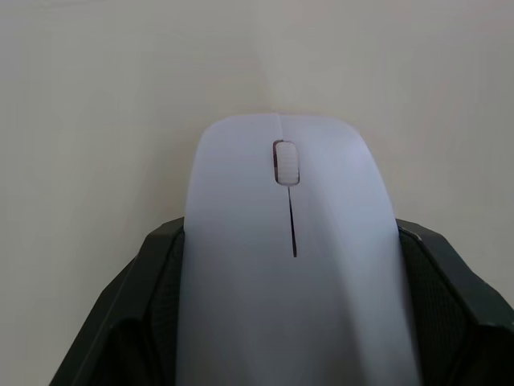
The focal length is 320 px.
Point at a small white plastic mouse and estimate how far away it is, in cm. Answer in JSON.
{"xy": [295, 299], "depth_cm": 7.6}
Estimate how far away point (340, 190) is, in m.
0.088
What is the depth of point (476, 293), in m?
0.061
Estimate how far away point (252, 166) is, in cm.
9.4
